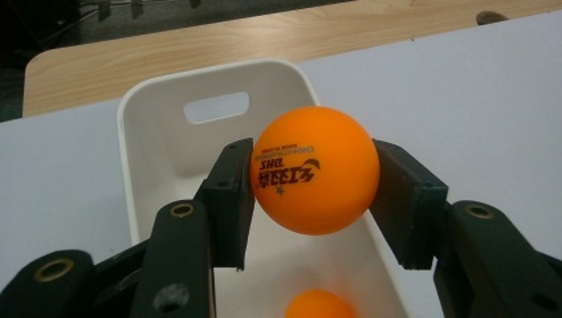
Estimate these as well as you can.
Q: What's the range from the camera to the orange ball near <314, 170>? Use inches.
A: 3.1 inches, roughly.
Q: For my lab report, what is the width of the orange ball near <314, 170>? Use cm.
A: roughly 3.9 centimeters
